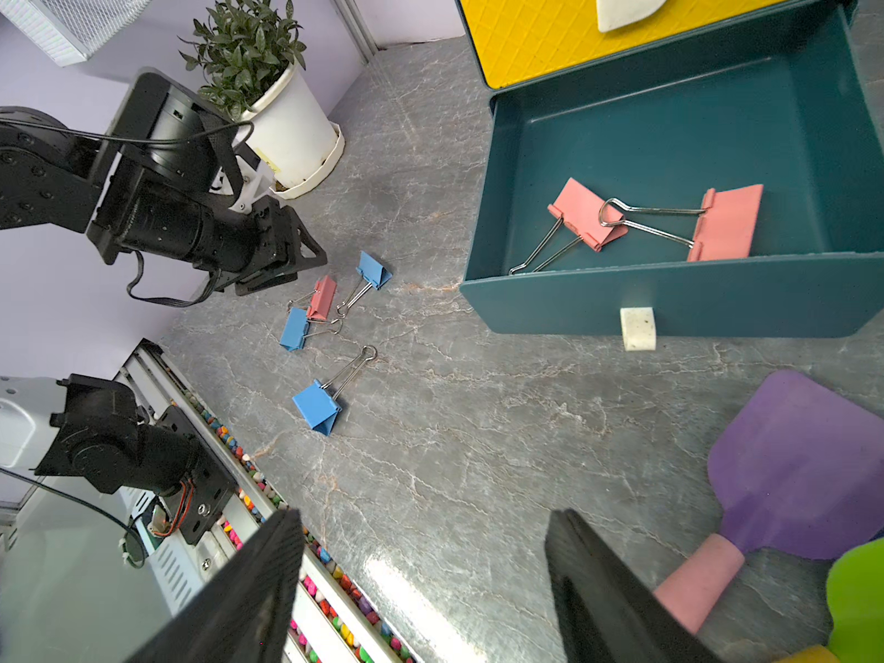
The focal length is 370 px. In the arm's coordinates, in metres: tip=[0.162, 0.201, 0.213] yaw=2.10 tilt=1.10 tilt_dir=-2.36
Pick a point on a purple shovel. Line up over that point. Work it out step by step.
Purple shovel: at (817, 471)
Where the gripper would land: (552, 567)
Gap right in the image ≈ 0.152 m
Gap up in the image ≈ 0.042 m
Image right, in the arm's axes = (cos(yaw), sin(yaw)) = (cos(2.10), sin(2.10)) = (-0.505, 0.863)
Image up, in the arm's axes = (-sin(yaw), cos(yaw)) = (-0.863, -0.505)
Move = gap right × image right + gap up × image up = 0.152 × (-0.505, 0.863) + 0.042 × (-0.863, -0.505) = (-0.113, 0.110) m
New position = tip + move = (0.162, 0.201) + (-0.113, 0.110) = (0.049, 0.311) m
Distance to move = √((-0.113)² + 0.110²) = 0.158 m
Lined up before the move (within 0.02 m)? 0.158 ≥ 0.02, so no
